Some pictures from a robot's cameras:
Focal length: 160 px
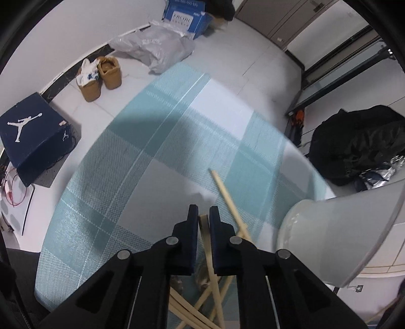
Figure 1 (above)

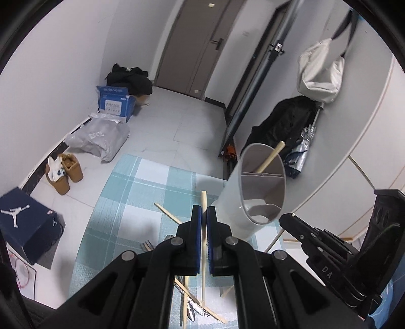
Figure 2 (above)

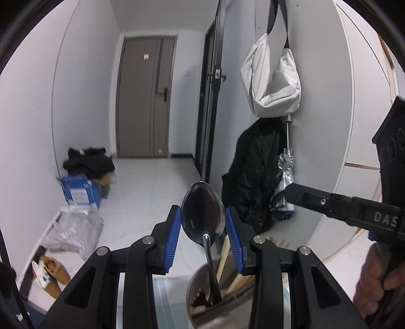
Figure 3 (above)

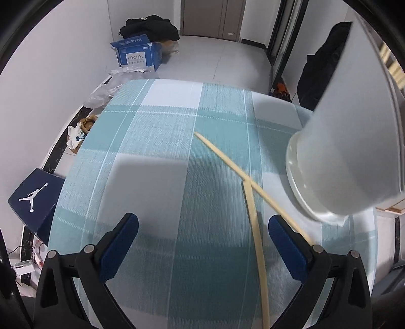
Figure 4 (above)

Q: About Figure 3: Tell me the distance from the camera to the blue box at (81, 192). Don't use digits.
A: ninety-two centimetres
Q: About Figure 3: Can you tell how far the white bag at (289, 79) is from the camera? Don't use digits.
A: thirty-four centimetres
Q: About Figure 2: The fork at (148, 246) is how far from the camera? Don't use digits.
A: twenty-four centimetres
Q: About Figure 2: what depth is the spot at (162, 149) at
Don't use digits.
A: one hundred eleven centimetres
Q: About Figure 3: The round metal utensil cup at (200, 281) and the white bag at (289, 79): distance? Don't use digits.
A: fifty centimetres
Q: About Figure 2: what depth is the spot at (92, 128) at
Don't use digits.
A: eighty centimetres
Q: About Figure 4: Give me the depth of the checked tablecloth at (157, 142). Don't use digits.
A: fifteen centimetres
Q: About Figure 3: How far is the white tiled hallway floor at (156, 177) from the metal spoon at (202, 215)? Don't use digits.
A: one hundred sixty-nine centimetres
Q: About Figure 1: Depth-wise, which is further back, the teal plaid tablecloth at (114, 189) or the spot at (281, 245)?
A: the spot at (281, 245)
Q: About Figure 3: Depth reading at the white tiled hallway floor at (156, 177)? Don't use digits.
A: one hundred seventy-three centimetres
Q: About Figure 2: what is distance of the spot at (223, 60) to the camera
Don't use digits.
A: one hundred eighty-eight centimetres
